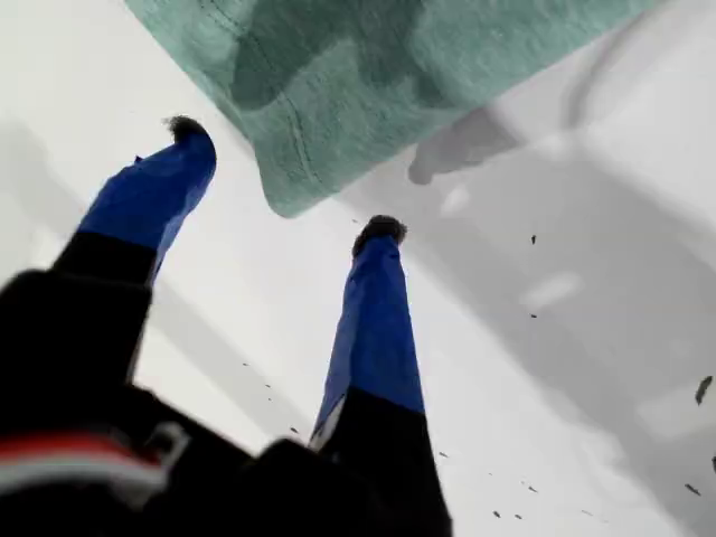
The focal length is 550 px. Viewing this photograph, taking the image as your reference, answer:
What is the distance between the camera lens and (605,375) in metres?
0.148

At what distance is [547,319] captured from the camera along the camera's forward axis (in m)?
0.146

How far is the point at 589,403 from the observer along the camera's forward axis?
0.157 meters

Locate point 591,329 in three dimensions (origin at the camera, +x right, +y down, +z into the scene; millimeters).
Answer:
(61, 16, 142)

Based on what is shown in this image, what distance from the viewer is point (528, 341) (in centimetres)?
15.3

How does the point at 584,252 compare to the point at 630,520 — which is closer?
the point at 584,252

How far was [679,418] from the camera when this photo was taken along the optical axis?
14.6cm

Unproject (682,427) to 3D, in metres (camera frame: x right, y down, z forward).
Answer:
(0.088, 0.042, 0.148)

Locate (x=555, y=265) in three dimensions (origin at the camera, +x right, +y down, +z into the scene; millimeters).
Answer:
(49, -1, 135)

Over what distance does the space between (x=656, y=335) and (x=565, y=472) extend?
0.067m

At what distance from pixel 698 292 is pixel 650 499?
0.267 ft

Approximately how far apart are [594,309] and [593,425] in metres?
0.044

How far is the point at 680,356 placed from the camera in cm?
13.5

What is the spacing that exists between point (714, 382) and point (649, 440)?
2.9cm

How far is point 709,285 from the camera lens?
12.2 cm

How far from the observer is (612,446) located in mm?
163

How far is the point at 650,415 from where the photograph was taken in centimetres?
15.0
